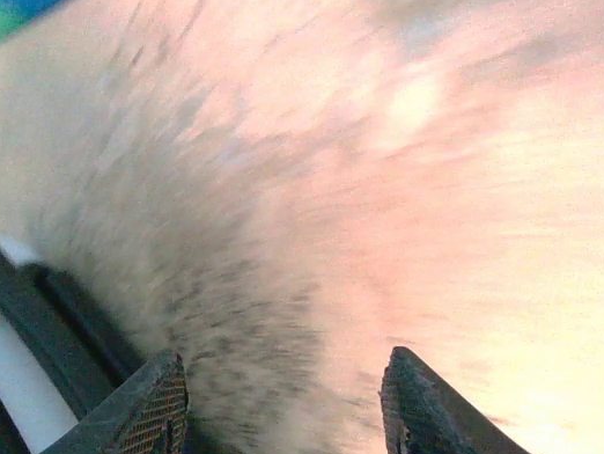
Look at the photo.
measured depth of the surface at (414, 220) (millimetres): 189
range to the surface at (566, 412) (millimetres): 166
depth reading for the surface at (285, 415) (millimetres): 221
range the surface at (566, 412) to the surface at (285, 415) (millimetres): 119
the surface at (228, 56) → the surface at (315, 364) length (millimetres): 160
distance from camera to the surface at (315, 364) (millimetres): 213
